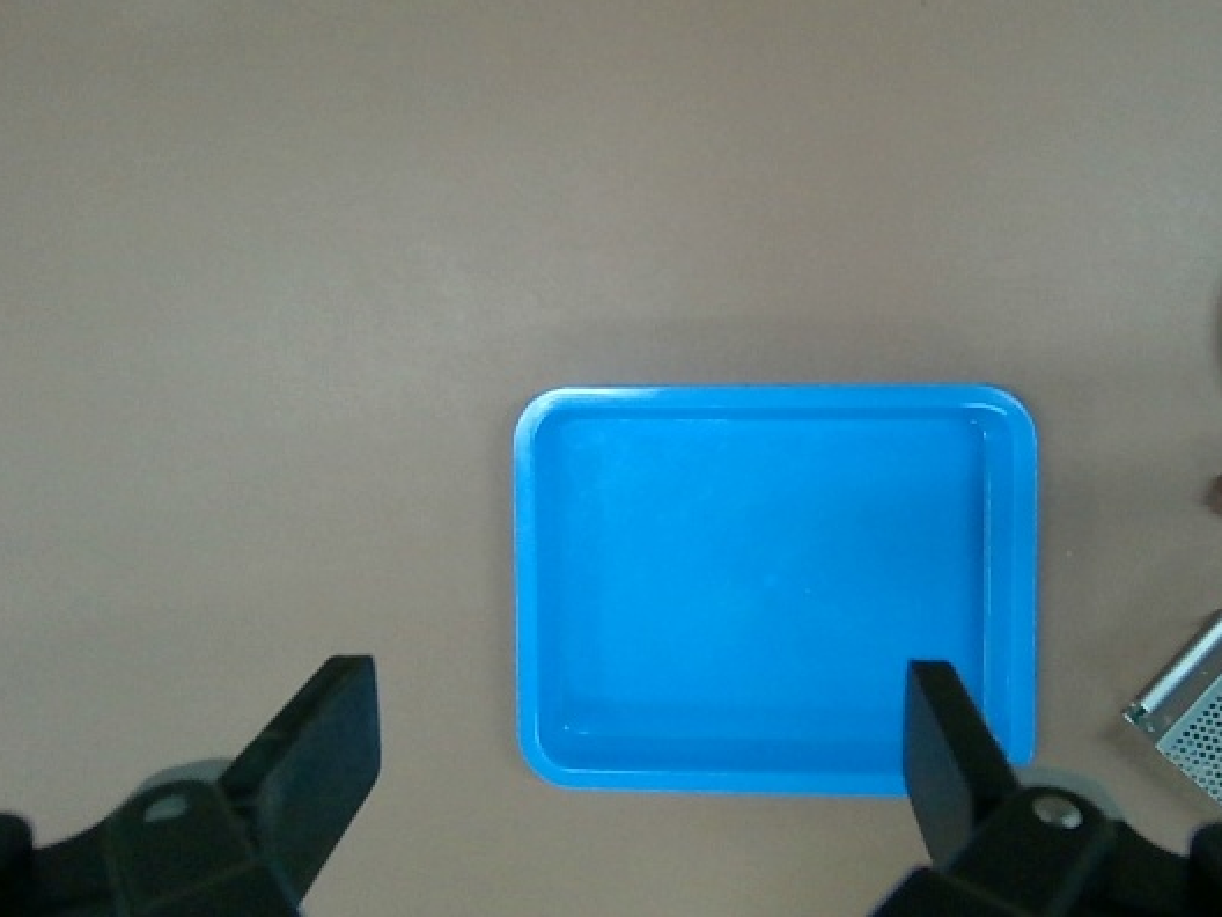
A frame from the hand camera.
object width the blue tray:
33.4 centimeters
